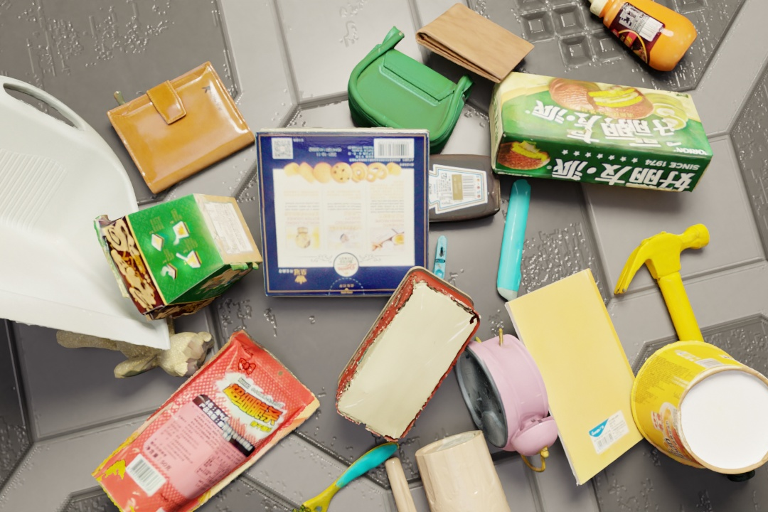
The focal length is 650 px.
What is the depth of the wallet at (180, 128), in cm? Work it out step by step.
Opposite edges: (126, 148), (230, 93)
Actual span ~ 13.5 cm
Apparent span = sqrt((230 - 126)**2 + (148 - 93)**2) = 118 px
Distance = focal length * actual span / apparent span = 650 * 13.5 / 118 = 74.4 cm
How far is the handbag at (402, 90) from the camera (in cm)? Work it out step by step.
Opposite edges: (355, 65), (452, 131)
Actual span ~ 13.6 cm
Apparent span = sqrt((452 - 355)**2 + (131 - 65)**2) = 117 px
Distance = focal length * actual span / apparent span = 650 * 13.6 / 117 = 75.6 cm
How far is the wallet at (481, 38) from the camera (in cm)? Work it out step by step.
Opposite edges: (433, 20), (515, 67)
Actual span ~ 11.1 cm
Apparent span = sqrt((515 - 433)**2 + (67 - 20)**2) = 95 px
Distance = focal length * actual span / apparent span = 650 * 11.1 / 95 = 75.9 cm
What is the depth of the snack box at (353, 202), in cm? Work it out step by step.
Opposite edges: (260, 212), (428, 212)
Actual span ~ 18.3 cm
Apparent span = 428 - 260 = 168 px
Distance = focal length * actual span / apparent span = 650 * 18.3 / 168 = 70.8 cm
